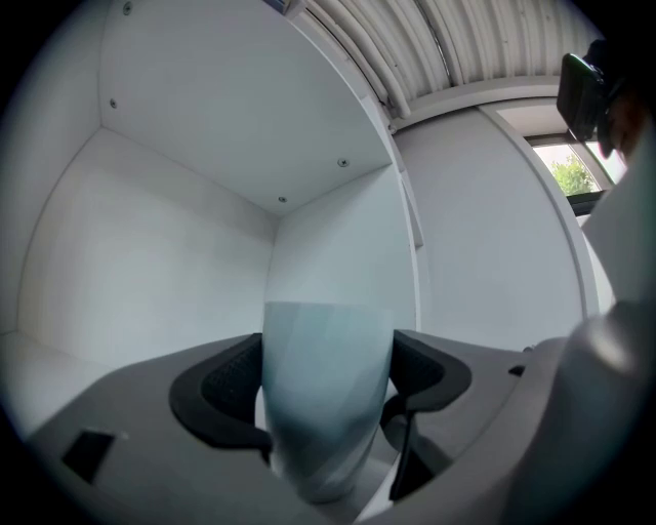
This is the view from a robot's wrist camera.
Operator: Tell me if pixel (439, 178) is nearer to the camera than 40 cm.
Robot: no
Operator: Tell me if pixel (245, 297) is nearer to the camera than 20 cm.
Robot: no
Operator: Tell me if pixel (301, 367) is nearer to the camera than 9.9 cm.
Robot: yes
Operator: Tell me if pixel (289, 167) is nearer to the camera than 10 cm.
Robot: no
